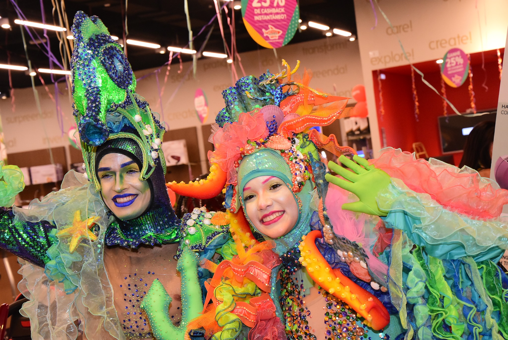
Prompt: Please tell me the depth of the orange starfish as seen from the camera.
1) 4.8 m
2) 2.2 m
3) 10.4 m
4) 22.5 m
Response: 2

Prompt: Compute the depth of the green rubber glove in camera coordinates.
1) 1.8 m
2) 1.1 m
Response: 1

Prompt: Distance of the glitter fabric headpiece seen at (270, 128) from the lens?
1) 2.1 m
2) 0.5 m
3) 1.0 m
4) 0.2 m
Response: 1

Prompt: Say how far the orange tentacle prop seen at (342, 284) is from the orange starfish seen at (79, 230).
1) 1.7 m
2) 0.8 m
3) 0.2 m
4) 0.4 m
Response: 2

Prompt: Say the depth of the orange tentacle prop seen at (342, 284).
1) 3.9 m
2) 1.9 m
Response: 2

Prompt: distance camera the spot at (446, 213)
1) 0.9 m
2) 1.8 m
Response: 2

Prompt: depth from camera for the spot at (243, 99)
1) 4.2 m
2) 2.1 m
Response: 2

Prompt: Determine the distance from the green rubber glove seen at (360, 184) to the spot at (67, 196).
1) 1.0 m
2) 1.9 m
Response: 1

